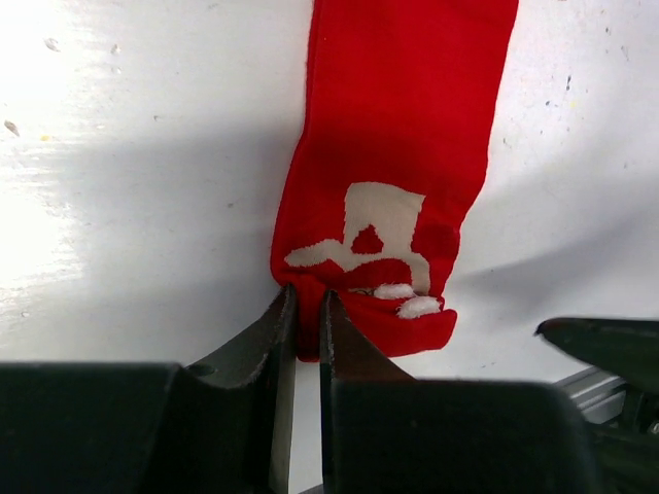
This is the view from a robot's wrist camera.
- Along the optical axis, what's the offset from the point at <124, 113> to the point at <623, 135> in metres?
- Approx. 0.106 meters
- How far do you reckon the point at <456, 190> is from the point at <506, 39> in metres?
- Approx. 0.065 meters
- Measure the straight-line distance from the point at <166, 162> to the point at <349, 461>. (Unit: metres)
- Approx. 0.117 meters
- For this image, is the camera closer to the point at <96, 69> or not, when compared with the point at <456, 190>?
- Yes
